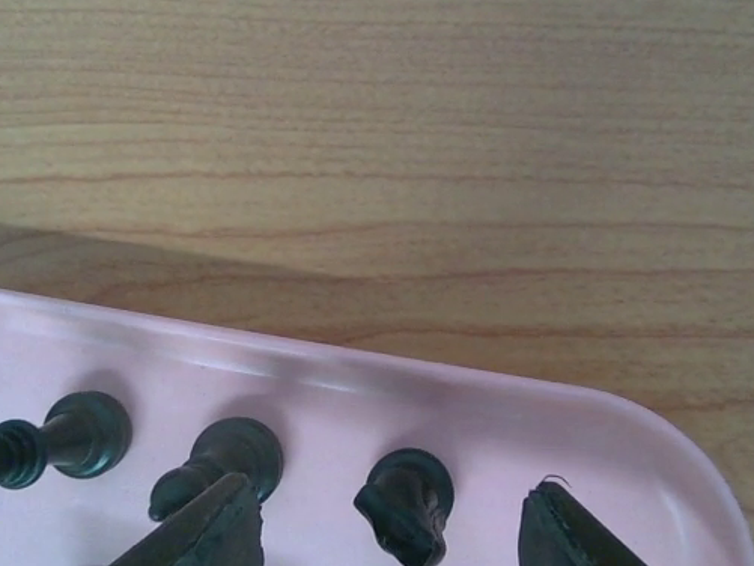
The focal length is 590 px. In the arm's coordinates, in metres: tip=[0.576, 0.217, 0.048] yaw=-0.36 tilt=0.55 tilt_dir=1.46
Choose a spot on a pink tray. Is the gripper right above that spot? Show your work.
Pink tray: at (339, 408)
Going straight down, the gripper lands at: (396, 510)
Error right in the picture ≈ -0.017 m
Error up in the picture ≈ 0.013 m
Picture right, in the arm's axes = (cos(yaw), sin(yaw)) = (cos(-0.36), sin(-0.36)) = (0.936, -0.352)
Picture up, in the arm's axes = (-sin(yaw), cos(yaw)) = (0.352, 0.936)
Move = error right · picture right + error up · picture up = -0.017 · (0.936, -0.352) + 0.013 · (0.352, 0.936) = (-0.011, 0.018) m
Goal = tip + move = (0.576, 0.217) + (-0.011, 0.018) = (0.565, 0.235) m
Length of the move = √((-0.011)² + 0.018²) = 0.021 m
Lined up (within 0.02 m)? 0.021 ≥ 0.02, so no
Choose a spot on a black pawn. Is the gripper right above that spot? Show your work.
Black pawn: at (82, 438)
Going straight down, the gripper lands at: (396, 510)
Error right in the picture ≈ -0.068 m
Error up in the picture ≈ 0.007 m
Picture right, in the arm's axes = (cos(yaw), sin(yaw)) = (cos(-0.36), sin(-0.36)) = (0.936, -0.352)
Picture up, in the arm's axes = (-sin(yaw), cos(yaw)) = (0.352, 0.936)
Move = error right · picture right + error up · picture up = -0.068 · (0.936, -0.352) + 0.007 · (0.352, 0.936) = (-0.061, 0.030) m
Goal = tip + move = (0.576, 0.217) + (-0.061, 0.030) = (0.515, 0.247) m
Length of the move = √((-0.061)² + 0.030²) = 0.068 m
Lined up (within 0.02 m)? 0.068 ≥ 0.02, so no
